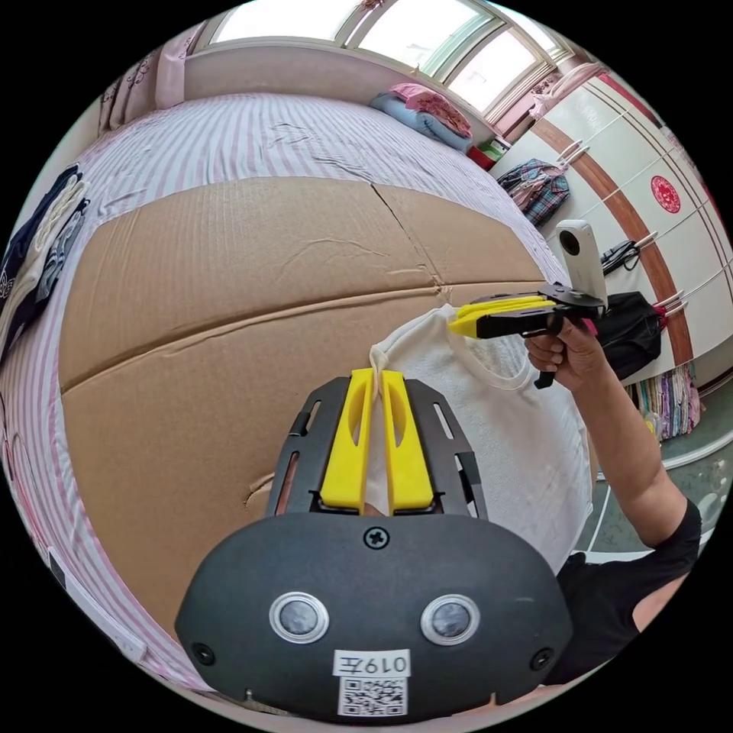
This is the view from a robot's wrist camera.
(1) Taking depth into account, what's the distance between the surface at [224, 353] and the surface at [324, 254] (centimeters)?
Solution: Around 15.8 cm.
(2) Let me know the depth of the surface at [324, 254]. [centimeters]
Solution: Approximately 22.9 cm.
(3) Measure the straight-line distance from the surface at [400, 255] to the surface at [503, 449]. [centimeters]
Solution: Straight line: 30.9 cm.
